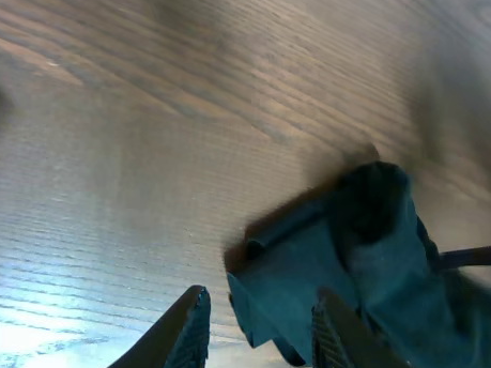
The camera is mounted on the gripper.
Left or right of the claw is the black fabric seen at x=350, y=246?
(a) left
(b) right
b
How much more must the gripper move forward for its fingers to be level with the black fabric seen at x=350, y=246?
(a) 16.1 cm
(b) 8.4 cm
a
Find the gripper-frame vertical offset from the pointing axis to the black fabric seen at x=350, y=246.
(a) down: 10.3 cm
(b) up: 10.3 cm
a
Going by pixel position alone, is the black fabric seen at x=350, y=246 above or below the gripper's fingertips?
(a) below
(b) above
b
